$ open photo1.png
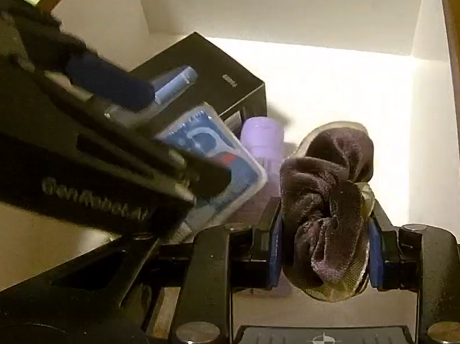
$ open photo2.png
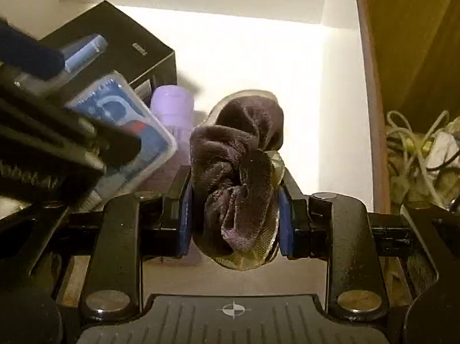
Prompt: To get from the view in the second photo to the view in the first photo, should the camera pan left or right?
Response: Left.

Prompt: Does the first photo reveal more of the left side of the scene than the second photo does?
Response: Yes.

